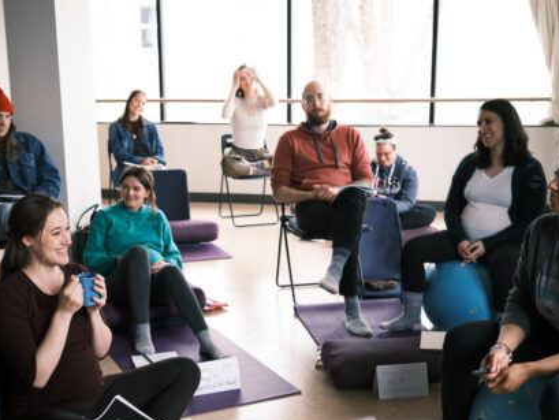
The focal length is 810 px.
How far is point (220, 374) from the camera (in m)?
3.393
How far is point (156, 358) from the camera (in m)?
3.741
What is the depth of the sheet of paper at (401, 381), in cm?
333.2
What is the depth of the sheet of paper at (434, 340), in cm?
343.3
